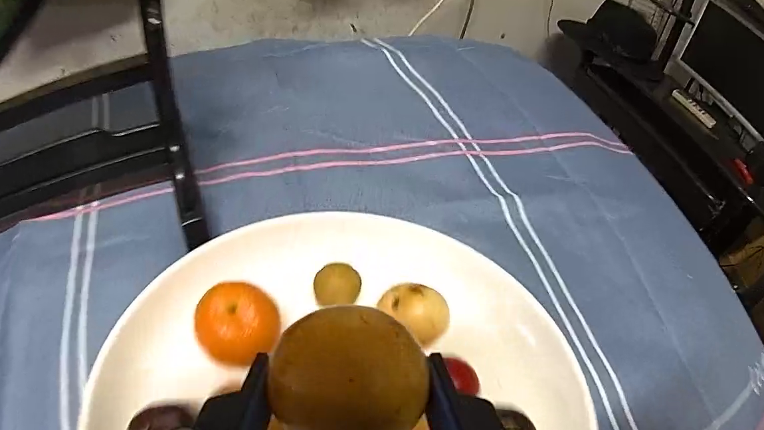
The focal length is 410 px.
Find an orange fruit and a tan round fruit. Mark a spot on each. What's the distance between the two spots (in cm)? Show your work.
Orange fruit: pixel (238, 320), depth ≈ 18.8 cm
Tan round fruit: pixel (348, 374), depth ≈ 9.7 cm
Offset in the image plane ≈ 5.2 cm
Depth offset = 18.8 − 9.7 = 9.1 cm
Distance = √(offset in the image plane² + depth offset²) = √(5.2² + 9.1²) = 10.5 cm
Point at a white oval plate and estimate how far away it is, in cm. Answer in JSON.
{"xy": [278, 257], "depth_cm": 23.0}
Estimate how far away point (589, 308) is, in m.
0.240
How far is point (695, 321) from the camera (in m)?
0.236
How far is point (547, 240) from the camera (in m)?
0.269
